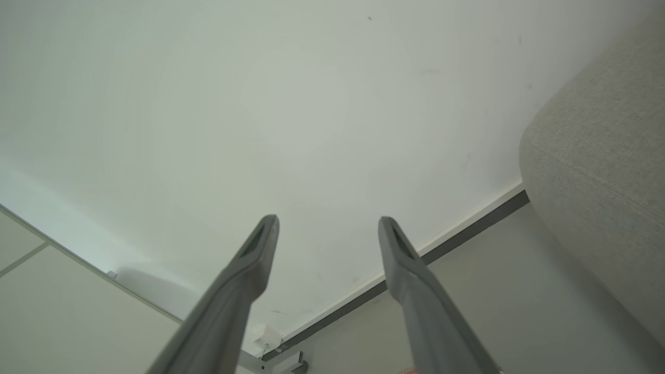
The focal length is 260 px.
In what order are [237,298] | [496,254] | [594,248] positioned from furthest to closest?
[496,254], [594,248], [237,298]

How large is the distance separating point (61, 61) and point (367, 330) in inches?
43.84

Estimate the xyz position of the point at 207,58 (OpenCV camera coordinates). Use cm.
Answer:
(-27.9, -33.3, 55.9)

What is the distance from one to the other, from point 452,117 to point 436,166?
121mm

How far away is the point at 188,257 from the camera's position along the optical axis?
888 mm

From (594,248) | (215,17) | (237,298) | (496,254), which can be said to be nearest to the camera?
(237,298)

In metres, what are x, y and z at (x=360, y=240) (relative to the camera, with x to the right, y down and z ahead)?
(0.087, 0.102, 0.781)

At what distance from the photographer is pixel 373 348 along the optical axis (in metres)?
0.756

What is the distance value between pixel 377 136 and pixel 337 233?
311 mm

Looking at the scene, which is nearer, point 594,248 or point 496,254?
point 594,248

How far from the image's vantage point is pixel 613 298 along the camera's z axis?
410 mm

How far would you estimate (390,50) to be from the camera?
0.519 m

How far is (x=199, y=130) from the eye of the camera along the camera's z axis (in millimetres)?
646

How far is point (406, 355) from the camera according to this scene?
26.02 inches

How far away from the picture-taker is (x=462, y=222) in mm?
707

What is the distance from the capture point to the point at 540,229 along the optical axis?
590 millimetres

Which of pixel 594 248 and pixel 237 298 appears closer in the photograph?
pixel 237 298

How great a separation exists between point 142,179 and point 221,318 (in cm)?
86.4

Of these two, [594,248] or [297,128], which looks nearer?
[594,248]

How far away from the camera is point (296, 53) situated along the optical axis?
1.769 feet

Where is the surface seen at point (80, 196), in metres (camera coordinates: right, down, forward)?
(-0.810, -0.037, 0.788)

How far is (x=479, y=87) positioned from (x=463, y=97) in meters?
0.036

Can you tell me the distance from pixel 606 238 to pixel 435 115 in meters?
0.421
